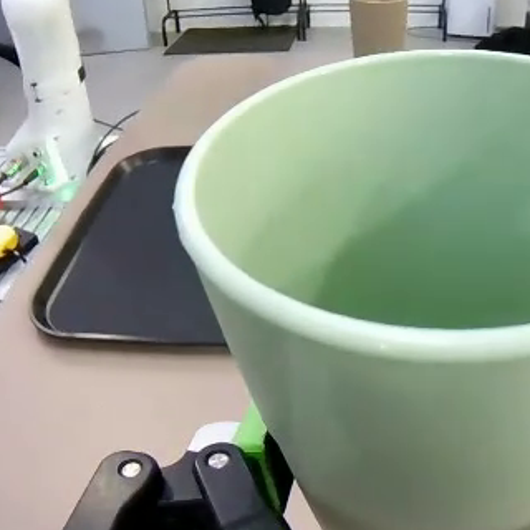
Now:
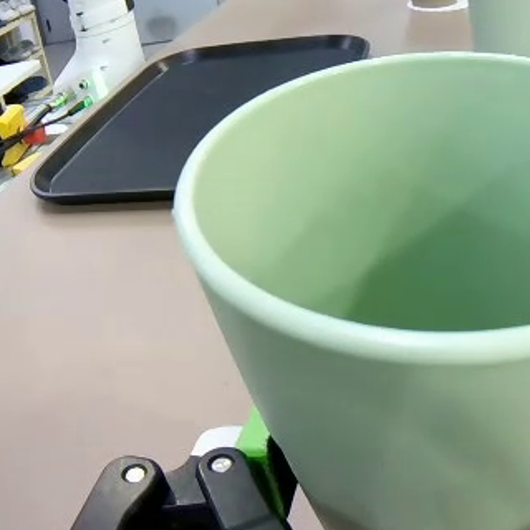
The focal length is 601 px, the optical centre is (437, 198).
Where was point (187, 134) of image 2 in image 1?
[169, 264]
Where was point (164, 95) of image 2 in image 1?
[135, 206]
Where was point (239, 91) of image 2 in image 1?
hidden
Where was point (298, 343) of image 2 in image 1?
on the gripper
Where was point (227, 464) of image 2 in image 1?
on the gripper
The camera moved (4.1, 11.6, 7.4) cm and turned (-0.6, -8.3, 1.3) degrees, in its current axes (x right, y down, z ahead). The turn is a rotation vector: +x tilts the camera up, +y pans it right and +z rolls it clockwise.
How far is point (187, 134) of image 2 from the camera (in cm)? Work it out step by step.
Same point in image 1: (169, 264)
Lens distortion: too large to triangulate
Depth by eye ≈ 48.8 cm
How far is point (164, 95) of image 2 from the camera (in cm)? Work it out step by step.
Same point in image 1: (135, 206)
Lens distortion: too large to triangulate
Depth by eye ≈ 57.9 cm
